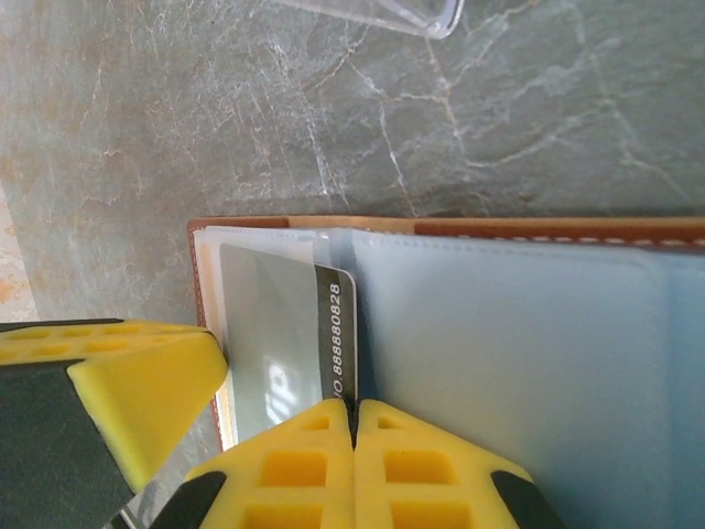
**From this vantage point, how far off is point (187, 485)?
A) 3 cm
B) 6 cm**
B)

**Point (281, 343) — depth?
A) 5 cm
B) 23 cm
C) 11 cm
D) 3 cm**
C)

**camera to point (225, 161) longer than camera to point (567, 277)?
A) No
B) Yes**
B)

**distance from camera to point (419, 207)?
A) 4 cm
B) 5 cm
C) 2 cm
D) 8 cm**
D)

